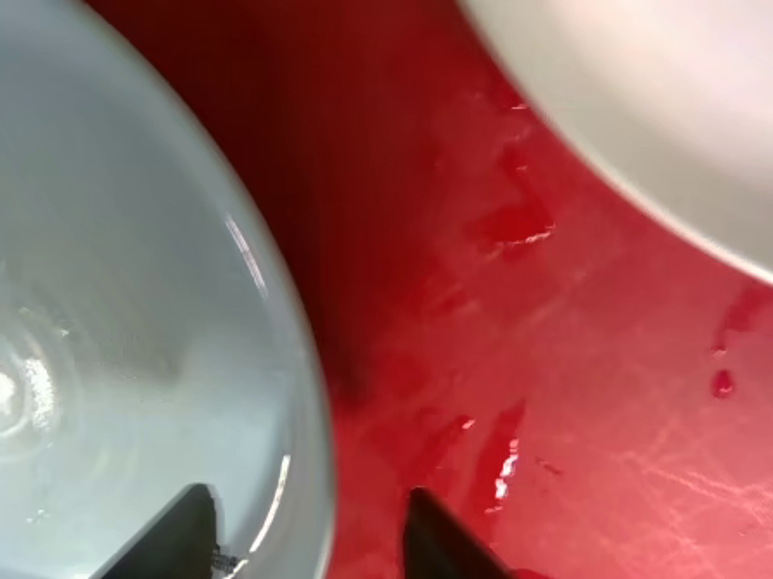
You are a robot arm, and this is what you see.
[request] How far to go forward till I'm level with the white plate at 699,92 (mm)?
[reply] Roughly 13 millimetres.
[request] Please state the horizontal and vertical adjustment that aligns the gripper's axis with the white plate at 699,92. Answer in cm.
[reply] 5.6 centimetres right, 6.6 centimetres up.
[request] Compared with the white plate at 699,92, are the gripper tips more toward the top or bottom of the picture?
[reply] Bottom.
